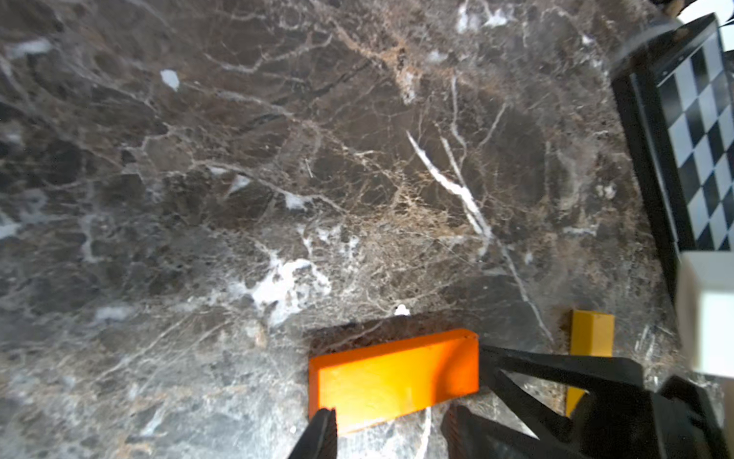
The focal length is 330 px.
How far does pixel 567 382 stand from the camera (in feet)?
0.51

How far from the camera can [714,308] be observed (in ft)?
0.30

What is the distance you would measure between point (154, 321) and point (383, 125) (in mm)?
125

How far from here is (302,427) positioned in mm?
147

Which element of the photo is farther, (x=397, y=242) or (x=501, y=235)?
(x=501, y=235)

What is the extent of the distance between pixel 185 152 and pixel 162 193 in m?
0.02

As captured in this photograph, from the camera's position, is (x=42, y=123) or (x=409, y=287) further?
(x=409, y=287)

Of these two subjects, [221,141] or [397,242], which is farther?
[397,242]

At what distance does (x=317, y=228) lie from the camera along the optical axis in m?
0.15

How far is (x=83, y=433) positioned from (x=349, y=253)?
0.11 m

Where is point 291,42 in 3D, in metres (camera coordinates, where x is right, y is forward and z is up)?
(-0.032, 0.147, 0.076)

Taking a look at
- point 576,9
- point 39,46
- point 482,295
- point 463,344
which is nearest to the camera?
point 39,46

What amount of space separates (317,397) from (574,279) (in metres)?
0.20

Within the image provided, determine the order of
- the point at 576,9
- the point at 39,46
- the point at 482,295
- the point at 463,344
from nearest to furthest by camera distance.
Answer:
the point at 39,46
the point at 463,344
the point at 482,295
the point at 576,9

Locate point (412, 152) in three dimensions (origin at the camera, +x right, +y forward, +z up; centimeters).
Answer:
(2.5, 17.3, 3.8)

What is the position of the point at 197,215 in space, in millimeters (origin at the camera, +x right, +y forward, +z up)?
(-64, 131, 5)

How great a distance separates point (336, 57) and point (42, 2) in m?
0.10

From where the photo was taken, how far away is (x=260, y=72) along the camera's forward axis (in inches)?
5.56

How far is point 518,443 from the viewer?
0.13m

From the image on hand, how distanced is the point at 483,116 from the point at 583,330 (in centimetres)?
15.7

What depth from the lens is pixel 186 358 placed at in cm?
12.8

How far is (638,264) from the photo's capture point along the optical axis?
10.81 inches

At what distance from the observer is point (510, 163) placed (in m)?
0.20
